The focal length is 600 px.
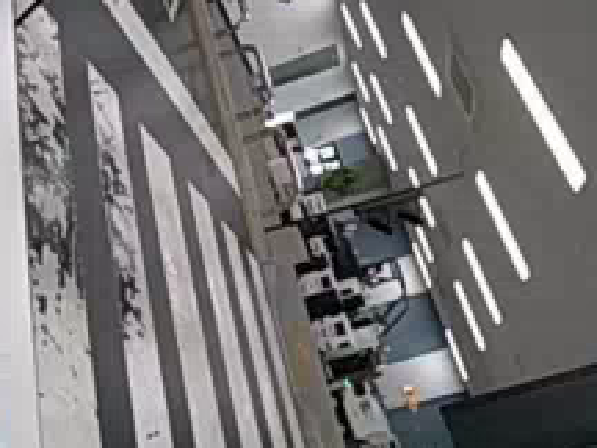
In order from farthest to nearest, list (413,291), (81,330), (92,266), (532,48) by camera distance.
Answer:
(413,291)
(532,48)
(92,266)
(81,330)

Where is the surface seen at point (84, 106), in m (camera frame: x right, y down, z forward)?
(-1.115, -0.612, 2.983)

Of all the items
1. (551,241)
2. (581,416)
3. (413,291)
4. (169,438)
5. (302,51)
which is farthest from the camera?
(413,291)

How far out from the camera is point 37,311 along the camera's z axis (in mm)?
1995

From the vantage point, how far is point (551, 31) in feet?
13.478

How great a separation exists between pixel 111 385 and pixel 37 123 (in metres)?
1.141

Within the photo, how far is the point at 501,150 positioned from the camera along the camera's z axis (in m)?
5.935

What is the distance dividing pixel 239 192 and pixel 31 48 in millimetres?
4643

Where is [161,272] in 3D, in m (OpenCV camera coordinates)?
(-0.804, 0.284, 3.470)

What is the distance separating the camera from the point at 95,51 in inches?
135.93

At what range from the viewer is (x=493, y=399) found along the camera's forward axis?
1.591 meters

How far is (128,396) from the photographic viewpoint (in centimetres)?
253.0

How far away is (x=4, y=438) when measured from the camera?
0.496 metres

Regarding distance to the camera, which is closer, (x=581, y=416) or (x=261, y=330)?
(x=581, y=416)

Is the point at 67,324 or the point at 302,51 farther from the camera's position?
the point at 302,51

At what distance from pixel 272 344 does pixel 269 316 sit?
0.445 m

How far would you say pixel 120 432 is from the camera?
92.91 inches

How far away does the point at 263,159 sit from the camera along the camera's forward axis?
24.660 feet

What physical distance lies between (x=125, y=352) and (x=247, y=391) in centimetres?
214.1

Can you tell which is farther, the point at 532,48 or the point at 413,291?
the point at 413,291

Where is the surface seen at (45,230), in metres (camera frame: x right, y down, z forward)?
(-0.976, 0.030, 2.215)

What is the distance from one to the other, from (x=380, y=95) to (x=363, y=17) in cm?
92.2

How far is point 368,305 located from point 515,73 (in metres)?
5.191
